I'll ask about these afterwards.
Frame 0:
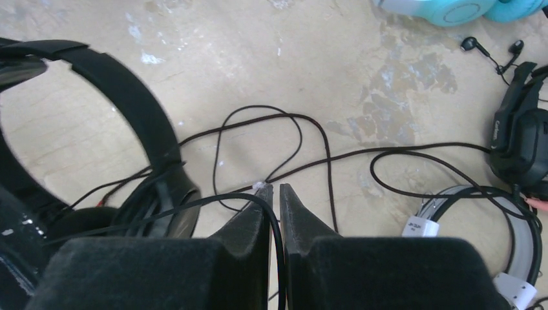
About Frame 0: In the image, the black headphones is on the right.
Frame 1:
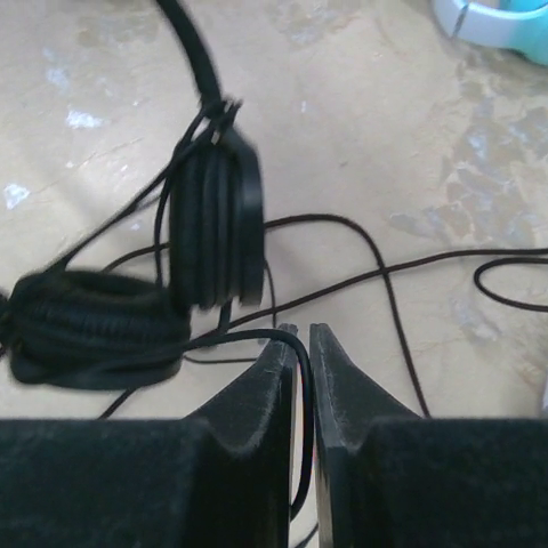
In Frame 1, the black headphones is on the left.
